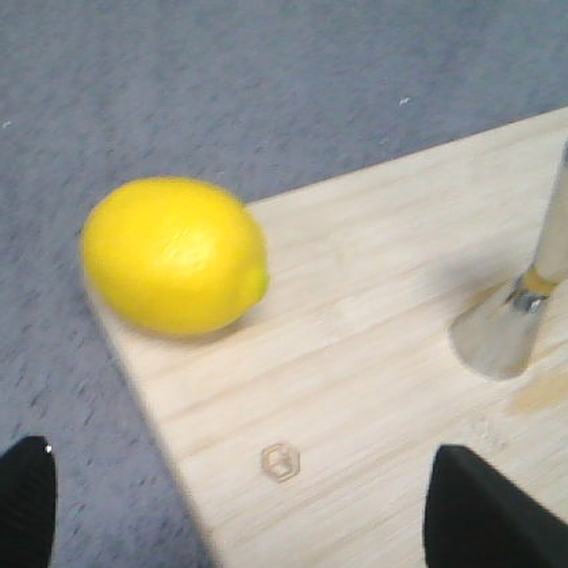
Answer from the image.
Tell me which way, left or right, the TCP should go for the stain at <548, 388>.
I'd say right.
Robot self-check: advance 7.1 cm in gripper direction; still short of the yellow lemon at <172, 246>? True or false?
true
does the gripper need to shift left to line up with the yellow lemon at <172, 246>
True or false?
true
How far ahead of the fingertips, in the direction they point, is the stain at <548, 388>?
Still 18.9 cm.
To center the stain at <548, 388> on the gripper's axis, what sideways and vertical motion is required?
It's 14.9 cm to the right and 8.3 cm down.
